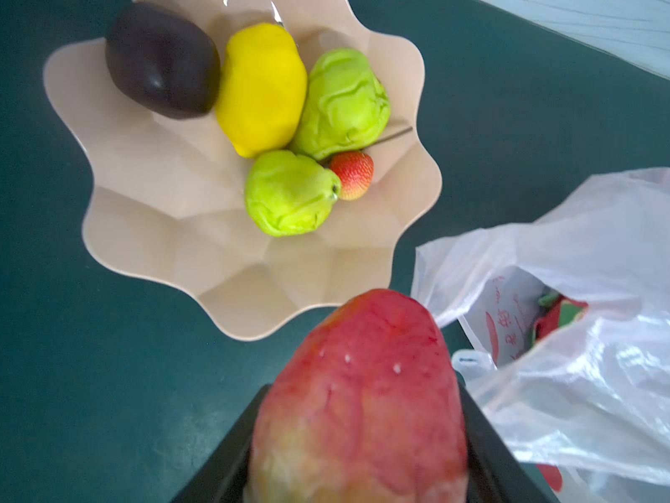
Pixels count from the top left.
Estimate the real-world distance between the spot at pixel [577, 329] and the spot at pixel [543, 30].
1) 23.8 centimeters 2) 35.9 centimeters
2

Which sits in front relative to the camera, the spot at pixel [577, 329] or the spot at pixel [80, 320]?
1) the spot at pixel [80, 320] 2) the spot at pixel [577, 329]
2

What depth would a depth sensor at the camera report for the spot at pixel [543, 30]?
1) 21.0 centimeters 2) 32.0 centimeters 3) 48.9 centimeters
2

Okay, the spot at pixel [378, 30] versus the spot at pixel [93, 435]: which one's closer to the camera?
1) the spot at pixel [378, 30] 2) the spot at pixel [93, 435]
2

